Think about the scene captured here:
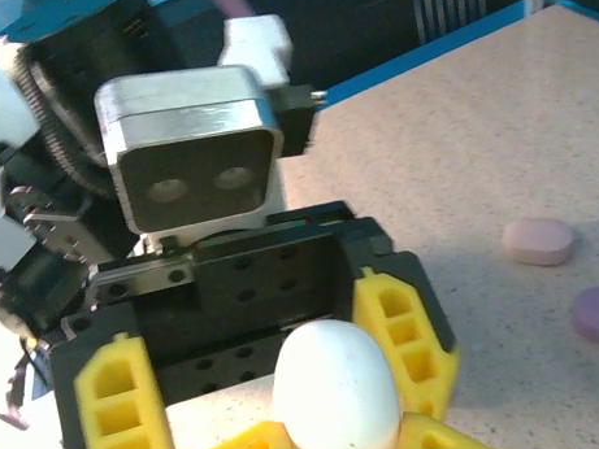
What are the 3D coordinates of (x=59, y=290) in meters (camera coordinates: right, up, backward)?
(-0.214, -0.059, -0.467)

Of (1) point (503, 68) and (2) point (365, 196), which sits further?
(1) point (503, 68)

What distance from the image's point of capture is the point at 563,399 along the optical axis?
1.161 ft

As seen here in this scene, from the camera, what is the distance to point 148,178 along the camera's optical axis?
132 mm

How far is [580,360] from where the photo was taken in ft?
1.22

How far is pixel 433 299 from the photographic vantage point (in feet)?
0.55

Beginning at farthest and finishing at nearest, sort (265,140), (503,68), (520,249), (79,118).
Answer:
(503,68), (520,249), (79,118), (265,140)

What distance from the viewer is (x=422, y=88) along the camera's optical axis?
71.5cm

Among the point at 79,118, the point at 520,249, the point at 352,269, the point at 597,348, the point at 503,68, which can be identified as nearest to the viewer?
the point at 352,269

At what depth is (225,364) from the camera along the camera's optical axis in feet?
0.63

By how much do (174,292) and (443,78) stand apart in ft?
2.07

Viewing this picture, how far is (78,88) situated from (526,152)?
1.619ft

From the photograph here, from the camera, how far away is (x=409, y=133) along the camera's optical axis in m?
0.65

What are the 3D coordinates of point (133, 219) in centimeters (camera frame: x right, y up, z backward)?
(-4.6, 0.1, -14.6)

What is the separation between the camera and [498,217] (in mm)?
501

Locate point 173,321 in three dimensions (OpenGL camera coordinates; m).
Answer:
(-0.044, -0.034, -0.181)

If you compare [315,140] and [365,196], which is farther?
[315,140]

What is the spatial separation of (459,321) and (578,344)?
0.10 meters

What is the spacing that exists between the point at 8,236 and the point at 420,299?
1.272 feet

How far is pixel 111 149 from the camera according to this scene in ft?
0.41

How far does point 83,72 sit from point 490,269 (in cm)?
38.1

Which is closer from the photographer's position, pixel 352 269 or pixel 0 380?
pixel 352 269

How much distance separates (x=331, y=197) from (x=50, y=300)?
0.31 metres
